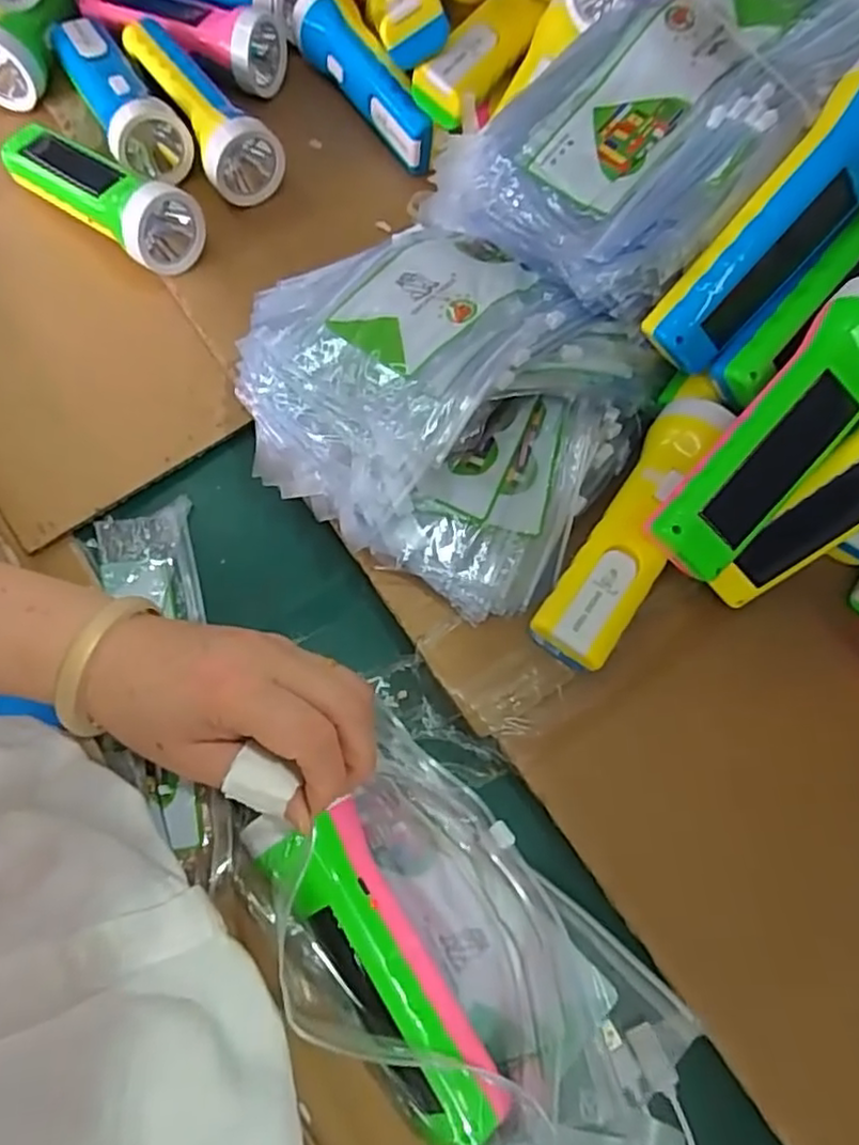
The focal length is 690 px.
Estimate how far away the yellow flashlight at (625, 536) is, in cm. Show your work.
Endpoints: (715, 395), (555, 654)
Real span ≈ 16.8 cm
Apparent span = √((715 − 555)² + (654 − 395)²) = 304 px
Distance from the camera = focal length × real span / apparent span = 690 × 16.8 / 304 = 38.1 cm
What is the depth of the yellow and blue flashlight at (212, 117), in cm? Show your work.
Endpoints: (145, 18), (267, 201)
Real span ≈ 16.2 cm
Apparent span = √((267 − 145)² + (201 − 18)²) = 220 px
Distance from the camera = focal length × real span / apparent span = 690 × 16.2 / 220 = 50.8 cm
